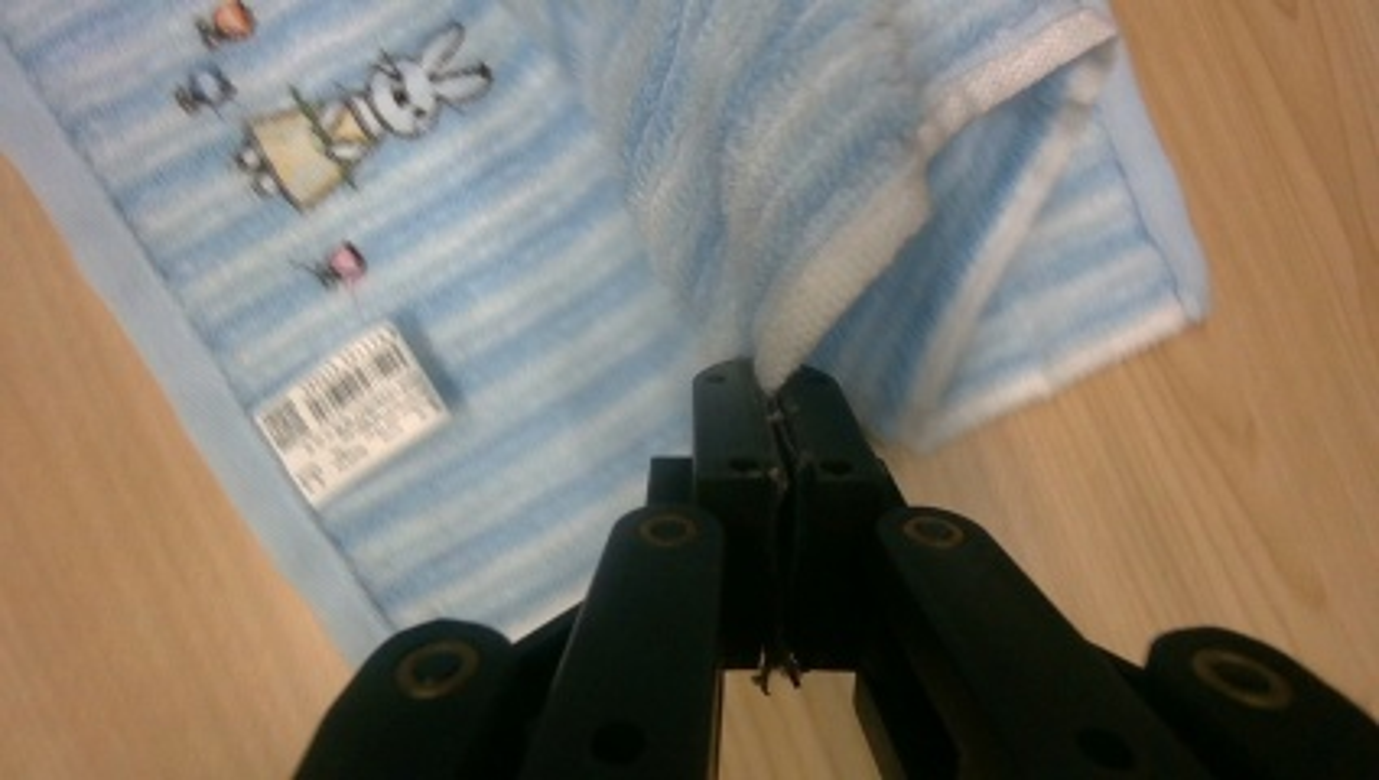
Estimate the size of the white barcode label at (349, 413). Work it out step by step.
Actual size ≈ 3.8 cm
Opposite edges: (281, 460), (421, 365)
Size in pixels = √((421 - 281)² + (460 - 365)²) = 169 px
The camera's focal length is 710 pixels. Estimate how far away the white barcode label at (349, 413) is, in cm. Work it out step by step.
Depth = focal length × actual size / size in pixels = 710 × 3.8 / 169 = 16.0 cm
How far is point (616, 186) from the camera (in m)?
0.169
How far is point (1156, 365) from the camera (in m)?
0.190
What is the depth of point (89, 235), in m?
0.157
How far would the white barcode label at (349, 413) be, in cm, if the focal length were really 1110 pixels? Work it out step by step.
Depth = focal length × actual size / size in pixels = 1110 × 3.8 / 169 = 25.0 cm
